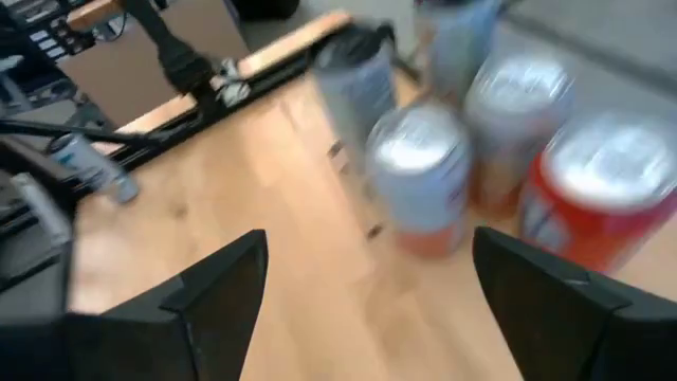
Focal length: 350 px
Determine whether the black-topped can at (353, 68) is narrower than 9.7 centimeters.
Yes
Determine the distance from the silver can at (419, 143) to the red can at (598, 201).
Roughly 9.5 centimeters
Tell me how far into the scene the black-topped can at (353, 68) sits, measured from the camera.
Roughly 21.3 centimeters
